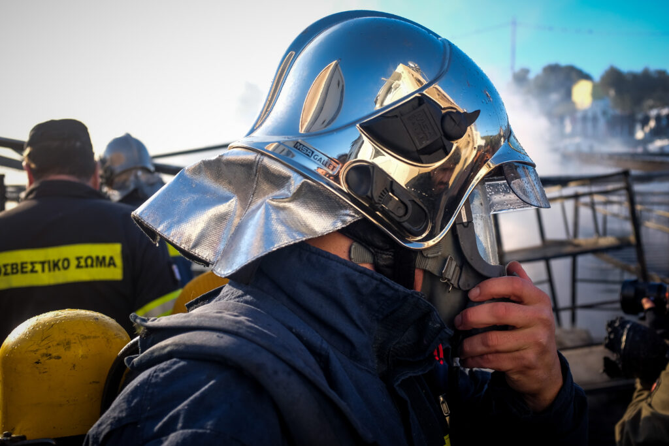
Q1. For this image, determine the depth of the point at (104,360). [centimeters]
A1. From where the picture was taken, the point at (104,360) is about 54.9 centimeters away.

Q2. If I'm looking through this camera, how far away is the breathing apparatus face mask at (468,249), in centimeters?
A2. The range from the camera to the breathing apparatus face mask at (468,249) is 60.5 centimeters.

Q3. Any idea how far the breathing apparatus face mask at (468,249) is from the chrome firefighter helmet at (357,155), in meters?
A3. The estimated distance from the chrome firefighter helmet at (357,155) to the breathing apparatus face mask at (468,249) is 0.168 meters.

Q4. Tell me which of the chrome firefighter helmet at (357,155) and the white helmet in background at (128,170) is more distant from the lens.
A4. Between the chrome firefighter helmet at (357,155) and the white helmet in background at (128,170), the greater distance from the camera belongs to the white helmet in background.

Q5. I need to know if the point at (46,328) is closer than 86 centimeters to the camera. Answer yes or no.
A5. Yes

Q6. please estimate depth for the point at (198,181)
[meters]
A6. From the lens, the point at (198,181) is about 0.571 meters away.

